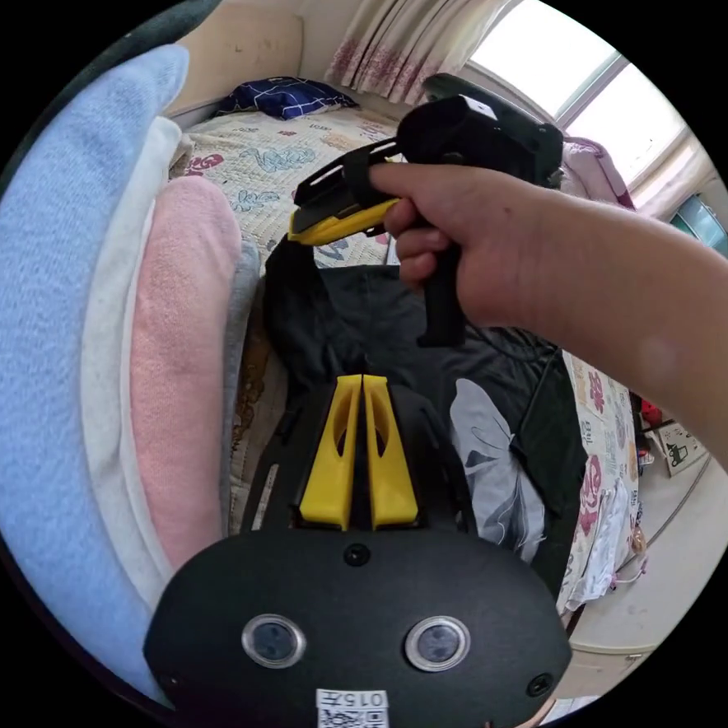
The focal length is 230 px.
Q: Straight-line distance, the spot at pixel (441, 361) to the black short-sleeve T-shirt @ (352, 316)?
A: 170 millimeters
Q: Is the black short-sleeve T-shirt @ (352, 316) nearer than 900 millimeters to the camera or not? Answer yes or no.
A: yes
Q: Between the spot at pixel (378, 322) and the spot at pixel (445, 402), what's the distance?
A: 171 millimeters
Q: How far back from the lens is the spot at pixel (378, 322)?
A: 378 millimeters
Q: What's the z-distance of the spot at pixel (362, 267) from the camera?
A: 418 millimeters
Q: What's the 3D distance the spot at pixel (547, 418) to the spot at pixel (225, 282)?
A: 654 millimeters
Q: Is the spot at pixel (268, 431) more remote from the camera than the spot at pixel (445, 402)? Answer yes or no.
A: no
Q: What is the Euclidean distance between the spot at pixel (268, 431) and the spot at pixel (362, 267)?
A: 330 millimeters
